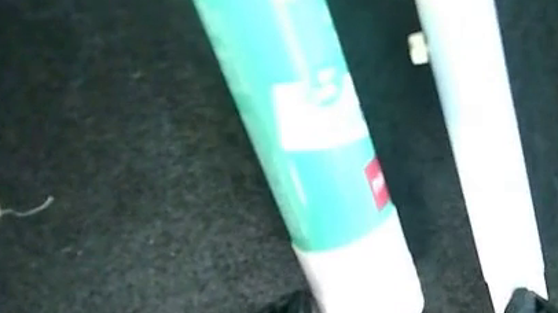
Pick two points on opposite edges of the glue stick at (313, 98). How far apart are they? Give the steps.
Real span: about 2.1 cm
Endpoints: (244, 126), (353, 82)
Span in the image = sqrt((353 - 244)^2 + (126 - 82)^2) = 118 px
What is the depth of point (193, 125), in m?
0.123
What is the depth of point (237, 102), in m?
0.113
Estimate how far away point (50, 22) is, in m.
0.114
